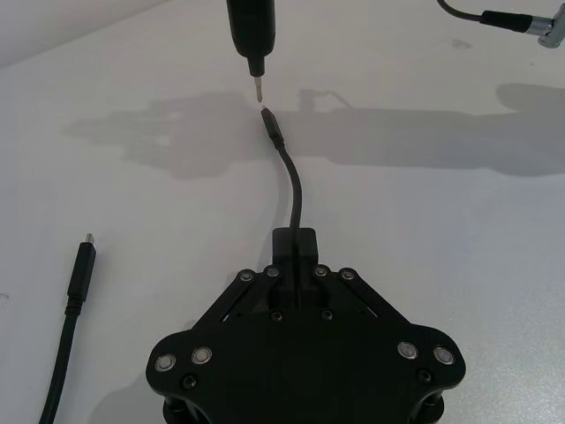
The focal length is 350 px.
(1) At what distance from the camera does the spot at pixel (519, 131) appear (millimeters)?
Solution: 231 mm.
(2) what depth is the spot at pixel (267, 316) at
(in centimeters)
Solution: 11.0 cm.
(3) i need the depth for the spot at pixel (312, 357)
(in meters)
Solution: 0.096 m.
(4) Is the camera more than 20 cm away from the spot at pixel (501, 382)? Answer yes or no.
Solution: No.
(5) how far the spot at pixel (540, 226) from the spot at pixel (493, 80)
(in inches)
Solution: 5.1 in.
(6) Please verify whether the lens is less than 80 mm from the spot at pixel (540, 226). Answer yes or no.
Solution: No.
